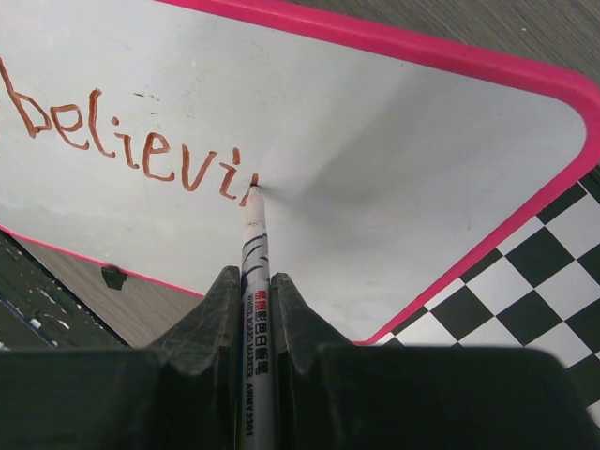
[request] Please report the distance between the lens and the spot at pixel (151,310). In centimetres, please. Answer in JSON.
[reply] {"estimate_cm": 39.1}
[request] Please report the distance between the lens and the spot at pixel (83,52). In centimetres, please. Answer in JSON.
[reply] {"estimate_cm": 13.9}
[request] Please report the distance between the lens and the spot at pixel (304,30). In centimetres, please. Answer in JSON.
[reply] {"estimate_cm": 11.1}
[request] Please report the distance between the lens and the spot at pixel (18,249). In centimetres, please. Answer in JSON.
[reply] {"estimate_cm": 38.9}
[request] Please report the distance between the lens and the spot at pixel (388,228). In centimetres, please. Answer in JSON.
[reply] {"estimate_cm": 18.4}
[request] Please report the distance between the lens and the spot at pixel (145,425). In centimetres, please. Answer in JSON.
[reply] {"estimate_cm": 3.9}
[request] Could you estimate how far the spot at pixel (466,31) is from the camera in centimetres? Answer in JSON.
[reply] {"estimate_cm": 31.2}
